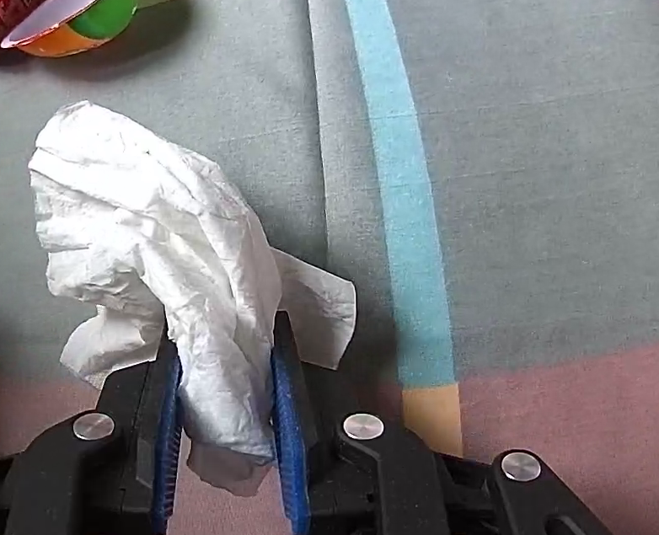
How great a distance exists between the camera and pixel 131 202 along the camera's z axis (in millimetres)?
106

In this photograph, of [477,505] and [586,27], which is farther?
[586,27]

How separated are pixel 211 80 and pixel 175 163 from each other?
0.249 feet

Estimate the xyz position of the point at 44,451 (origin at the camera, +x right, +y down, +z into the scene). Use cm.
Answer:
(-4.1, 2.9, 6.6)

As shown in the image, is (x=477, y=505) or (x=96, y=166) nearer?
(x=477, y=505)

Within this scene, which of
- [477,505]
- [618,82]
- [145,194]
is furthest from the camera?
[618,82]

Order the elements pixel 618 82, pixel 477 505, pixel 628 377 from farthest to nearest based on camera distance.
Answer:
pixel 618 82, pixel 628 377, pixel 477 505

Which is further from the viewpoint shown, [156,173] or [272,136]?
[272,136]

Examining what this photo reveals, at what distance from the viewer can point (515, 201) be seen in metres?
0.144

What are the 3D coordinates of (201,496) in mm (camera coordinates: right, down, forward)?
(-33, 67, 136)

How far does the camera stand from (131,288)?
0.107 metres

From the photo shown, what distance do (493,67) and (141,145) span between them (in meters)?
0.114

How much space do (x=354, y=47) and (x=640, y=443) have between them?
0.506 feet

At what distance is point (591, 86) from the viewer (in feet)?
0.488

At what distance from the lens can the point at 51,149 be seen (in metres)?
0.119

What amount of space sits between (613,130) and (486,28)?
56 millimetres

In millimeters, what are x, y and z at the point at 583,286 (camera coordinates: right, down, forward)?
(73, 7, 135)

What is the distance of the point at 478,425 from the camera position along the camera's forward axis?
0.131 meters

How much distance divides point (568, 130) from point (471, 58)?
0.040 metres

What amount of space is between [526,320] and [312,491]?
0.086 meters

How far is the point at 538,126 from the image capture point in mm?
148

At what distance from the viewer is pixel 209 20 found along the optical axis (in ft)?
0.592

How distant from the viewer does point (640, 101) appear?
144 millimetres
